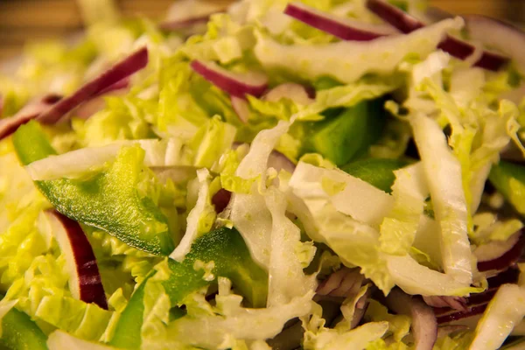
### How far from the camera would you say the green vegetable piece seen at (x=102, y=195) is (centimeters)?
Around 16.5 cm

### Give me the depth of the red onion slice seen at (x=97, y=86). In centimeters, please.
Around 19.8 cm

### For this image, determine the depth of the surface at (x=488, y=26). In centimeters, please.
Around 20.7 cm

### Please compute the straight-line distance between the green vegetable piece seen at (x=102, y=195) and the red onion slice seen at (x=97, y=86). In centimeters, please.
Around 4.4 cm

